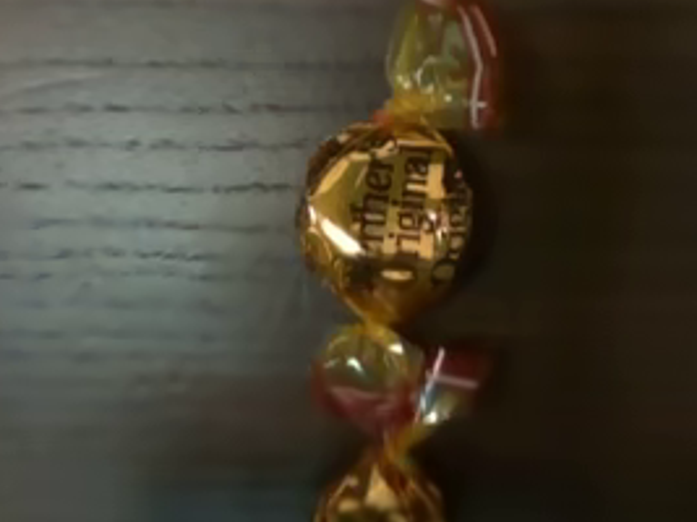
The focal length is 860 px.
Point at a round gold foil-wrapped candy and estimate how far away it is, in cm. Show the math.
Position in the image: (387, 197)
Edges: (385, 123), (385, 324)
Span in the image = 324 - 123 = 201 px
True span ~ 2.5 cm
Depth = focal length * true span / span in the image = 860 * 2.5 / 201 = 10.7 cm
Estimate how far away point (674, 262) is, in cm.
11.9
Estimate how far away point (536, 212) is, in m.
0.119
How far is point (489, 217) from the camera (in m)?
0.119
